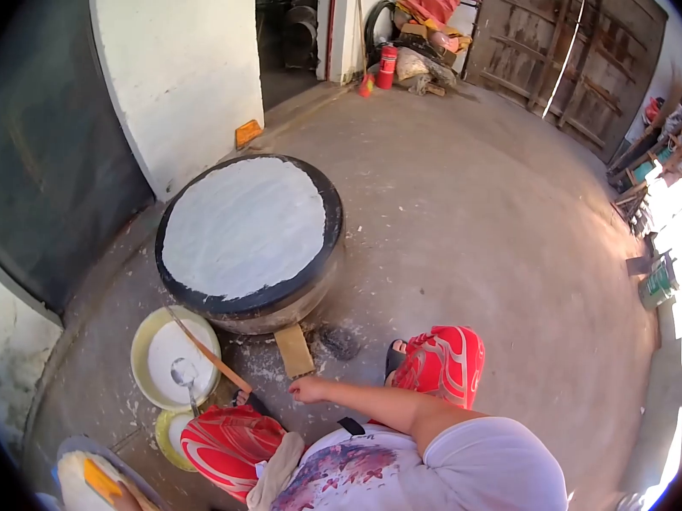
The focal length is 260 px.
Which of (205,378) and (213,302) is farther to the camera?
(205,378)

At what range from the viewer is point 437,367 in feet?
1.418

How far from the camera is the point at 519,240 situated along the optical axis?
1.192m

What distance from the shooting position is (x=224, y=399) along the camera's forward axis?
2.301 ft

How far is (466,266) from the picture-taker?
107.0 cm

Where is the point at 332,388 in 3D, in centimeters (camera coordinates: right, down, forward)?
(-1.8, 26.3, 46.8)

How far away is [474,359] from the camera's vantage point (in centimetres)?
41.3

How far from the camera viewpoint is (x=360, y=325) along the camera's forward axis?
0.876 m

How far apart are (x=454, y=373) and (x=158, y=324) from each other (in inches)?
32.90

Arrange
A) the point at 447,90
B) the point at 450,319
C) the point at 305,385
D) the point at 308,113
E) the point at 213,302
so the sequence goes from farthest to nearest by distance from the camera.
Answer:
the point at 447,90, the point at 308,113, the point at 450,319, the point at 213,302, the point at 305,385

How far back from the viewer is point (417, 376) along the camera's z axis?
0.461 meters

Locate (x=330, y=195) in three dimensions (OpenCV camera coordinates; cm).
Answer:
(-3.1, -18.1, 78.3)

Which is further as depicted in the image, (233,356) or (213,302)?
(233,356)

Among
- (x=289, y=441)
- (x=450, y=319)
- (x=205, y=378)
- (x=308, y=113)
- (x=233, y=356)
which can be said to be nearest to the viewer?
(x=289, y=441)

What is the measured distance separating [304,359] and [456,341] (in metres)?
0.465

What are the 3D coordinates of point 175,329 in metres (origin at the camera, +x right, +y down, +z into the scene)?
(-0.565, 0.260, 0.745)

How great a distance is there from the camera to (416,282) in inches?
39.15

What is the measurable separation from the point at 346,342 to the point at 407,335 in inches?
8.67

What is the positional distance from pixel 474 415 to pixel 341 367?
57.3 cm

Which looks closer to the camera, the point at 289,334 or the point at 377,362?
the point at 289,334

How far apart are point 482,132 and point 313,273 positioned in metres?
1.952

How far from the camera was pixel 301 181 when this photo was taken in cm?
80.5

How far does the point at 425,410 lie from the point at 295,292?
402 millimetres
